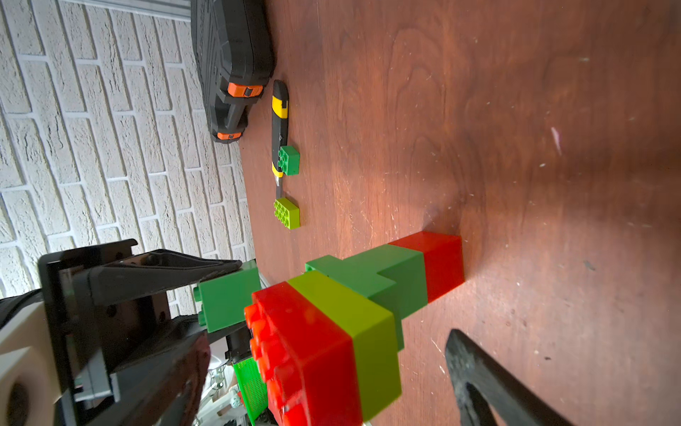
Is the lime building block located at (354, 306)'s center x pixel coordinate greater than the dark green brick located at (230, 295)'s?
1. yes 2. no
1
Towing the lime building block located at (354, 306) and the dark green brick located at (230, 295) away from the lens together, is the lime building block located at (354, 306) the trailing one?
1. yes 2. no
1
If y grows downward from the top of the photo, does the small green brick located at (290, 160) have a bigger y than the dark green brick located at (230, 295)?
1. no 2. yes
1
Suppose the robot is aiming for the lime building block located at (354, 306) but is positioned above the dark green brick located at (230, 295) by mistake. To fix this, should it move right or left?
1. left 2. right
2
